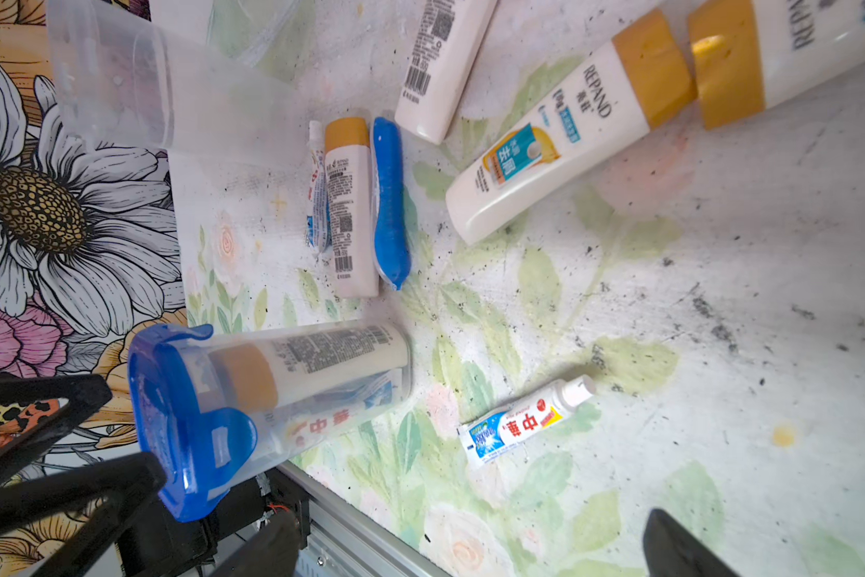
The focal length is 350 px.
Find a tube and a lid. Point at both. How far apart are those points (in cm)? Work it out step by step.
Tube: pixel (628, 89), depth ≈ 14.2 cm
Lid: pixel (181, 434), depth ≈ 14.9 cm
Gap in the image plane ≈ 22.9 cm
Depth gap = 14.9 − 14.2 = 0.7 cm
Total distance = √(gap in the image plane² + depth gap²) = √(22.9² + 0.7²) = 22.9 cm
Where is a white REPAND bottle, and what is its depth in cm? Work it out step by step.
Location: (444, 24)
Edges: (412, 51), (468, 73)
Apparent size = √((468 − 412)² + (73 − 51)²) = 60 px
True size ≈ 3.4 cm
Depth = focal length × true size / apparent size = 350 × 3.4 / 60 = 19.8 cm
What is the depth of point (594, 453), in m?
0.196
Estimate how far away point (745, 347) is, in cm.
15.1
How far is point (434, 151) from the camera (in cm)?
23.2
